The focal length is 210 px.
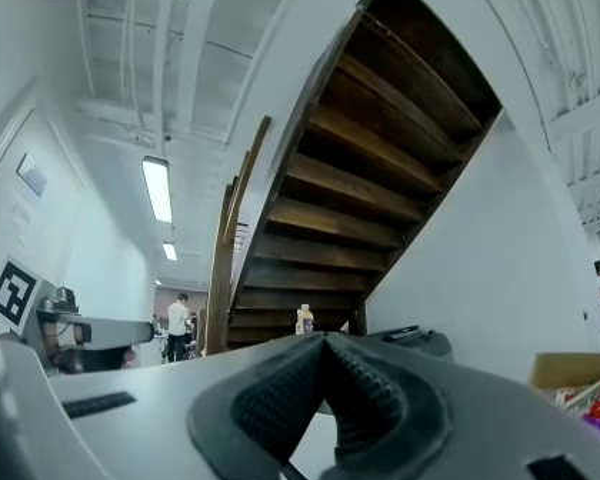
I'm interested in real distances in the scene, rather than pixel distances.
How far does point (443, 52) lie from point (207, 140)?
166.7cm

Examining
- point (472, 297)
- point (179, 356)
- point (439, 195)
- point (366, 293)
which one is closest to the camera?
point (472, 297)

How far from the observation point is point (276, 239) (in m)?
1.477

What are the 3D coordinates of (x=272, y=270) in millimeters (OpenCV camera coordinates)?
(-216, 236, 1666)

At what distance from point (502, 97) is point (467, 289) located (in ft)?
4.325

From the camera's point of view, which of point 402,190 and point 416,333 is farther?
point 402,190

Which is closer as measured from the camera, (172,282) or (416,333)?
(416,333)

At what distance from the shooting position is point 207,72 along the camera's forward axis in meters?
1.153

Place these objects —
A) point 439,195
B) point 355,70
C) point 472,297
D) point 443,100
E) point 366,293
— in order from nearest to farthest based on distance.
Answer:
point 355,70 → point 443,100 → point 472,297 → point 439,195 → point 366,293

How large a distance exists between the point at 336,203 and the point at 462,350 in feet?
4.517

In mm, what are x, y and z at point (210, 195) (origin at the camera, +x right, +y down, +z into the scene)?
(-1093, -536, 2550)

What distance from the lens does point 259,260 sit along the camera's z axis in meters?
1.639

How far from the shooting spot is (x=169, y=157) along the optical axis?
190.2 cm

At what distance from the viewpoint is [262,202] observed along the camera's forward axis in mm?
1191

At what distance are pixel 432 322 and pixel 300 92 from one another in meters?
1.833

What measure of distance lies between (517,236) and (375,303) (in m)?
1.360

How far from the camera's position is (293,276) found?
173.2cm

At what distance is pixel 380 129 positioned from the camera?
110.5 cm

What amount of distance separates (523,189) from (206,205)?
3.254 meters

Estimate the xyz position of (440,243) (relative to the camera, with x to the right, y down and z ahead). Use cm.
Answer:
(108.5, 3.6, 145.8)

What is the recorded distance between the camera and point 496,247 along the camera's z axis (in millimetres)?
1088

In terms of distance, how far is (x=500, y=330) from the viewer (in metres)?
0.983
